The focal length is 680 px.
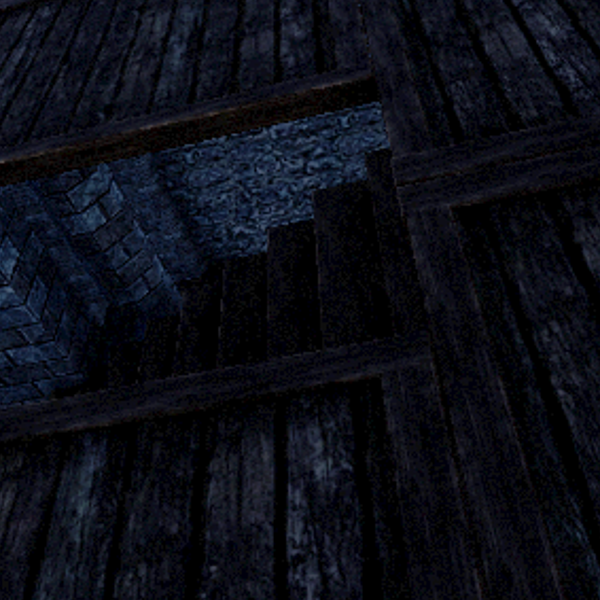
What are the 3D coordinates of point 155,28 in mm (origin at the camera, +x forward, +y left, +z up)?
(4041, 886, 1695)

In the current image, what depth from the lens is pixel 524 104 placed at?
268 cm

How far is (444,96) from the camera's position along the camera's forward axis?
2.87 m

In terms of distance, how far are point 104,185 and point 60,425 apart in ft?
8.70

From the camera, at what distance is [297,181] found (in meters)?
15.4

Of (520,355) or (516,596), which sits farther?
(520,355)

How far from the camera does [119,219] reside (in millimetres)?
4720

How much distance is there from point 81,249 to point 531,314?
11.5 ft

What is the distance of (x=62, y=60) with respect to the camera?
408 centimetres

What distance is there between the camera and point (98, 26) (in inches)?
168

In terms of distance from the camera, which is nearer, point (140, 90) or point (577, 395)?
point (577, 395)

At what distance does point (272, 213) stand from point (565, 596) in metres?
14.9

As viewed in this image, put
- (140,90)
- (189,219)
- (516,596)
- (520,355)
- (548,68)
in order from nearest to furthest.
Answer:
(516,596) < (520,355) < (548,68) < (140,90) < (189,219)

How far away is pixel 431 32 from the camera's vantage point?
322cm

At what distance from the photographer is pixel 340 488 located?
1861mm

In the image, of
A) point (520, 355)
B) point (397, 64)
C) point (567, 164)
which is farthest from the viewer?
point (397, 64)

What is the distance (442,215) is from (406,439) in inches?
33.8

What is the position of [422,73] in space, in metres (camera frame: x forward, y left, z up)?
(3.01, -0.57, 1.06)

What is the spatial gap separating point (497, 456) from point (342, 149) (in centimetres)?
1350

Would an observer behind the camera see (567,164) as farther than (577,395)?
Yes

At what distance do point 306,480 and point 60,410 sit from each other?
0.86 m

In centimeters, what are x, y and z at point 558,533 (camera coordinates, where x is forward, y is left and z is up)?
(165, -61, -53)

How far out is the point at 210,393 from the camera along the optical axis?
2125mm
